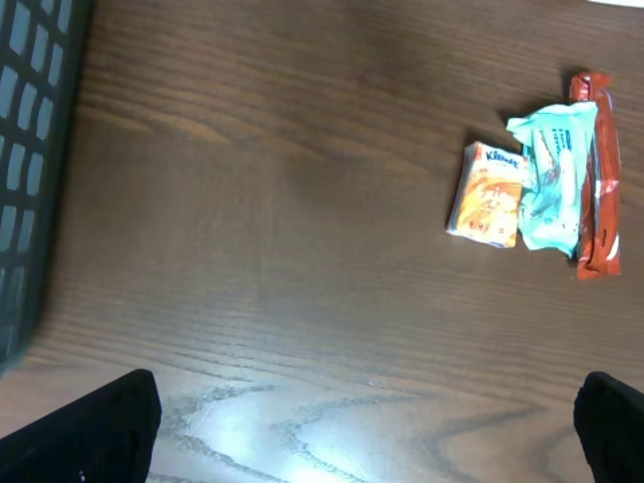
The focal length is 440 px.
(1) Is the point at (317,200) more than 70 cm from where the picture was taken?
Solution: no
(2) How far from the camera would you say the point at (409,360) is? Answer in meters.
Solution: 0.346 m
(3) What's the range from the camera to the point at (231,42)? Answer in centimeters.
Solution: 35.5 cm
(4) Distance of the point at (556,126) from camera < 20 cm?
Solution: no
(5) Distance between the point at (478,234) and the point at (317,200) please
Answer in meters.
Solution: 0.129 m
